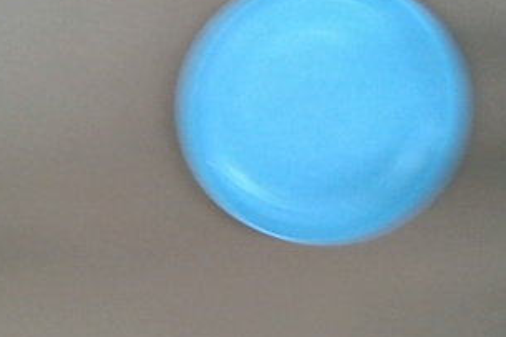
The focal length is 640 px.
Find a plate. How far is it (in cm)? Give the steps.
Pixel: (322, 107)
Edges: (176, 108), (470, 108)
Size in the image = 470 - 176 = 294 px
True size ~ 21.7 cm
Distance = focal length * true size / size in the image = 640 * 21.7 / 294 = 47.2 cm
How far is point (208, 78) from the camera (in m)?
0.471
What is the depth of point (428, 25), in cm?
44.1
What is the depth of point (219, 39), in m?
0.458
